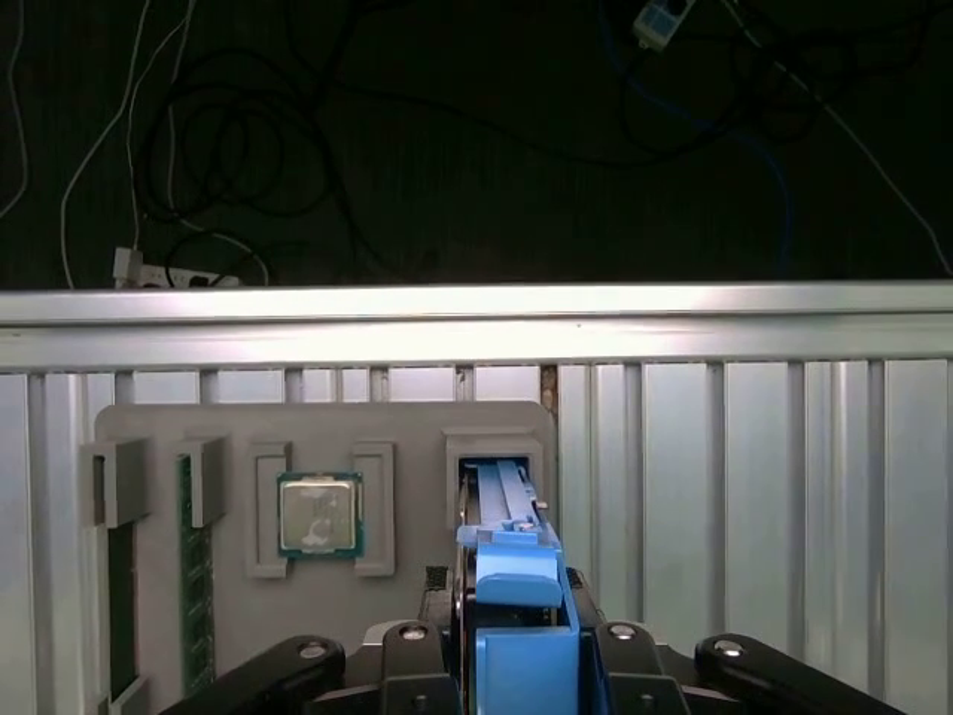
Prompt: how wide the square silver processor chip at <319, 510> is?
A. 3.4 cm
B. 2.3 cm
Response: A

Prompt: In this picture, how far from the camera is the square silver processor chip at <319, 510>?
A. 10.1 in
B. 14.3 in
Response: A

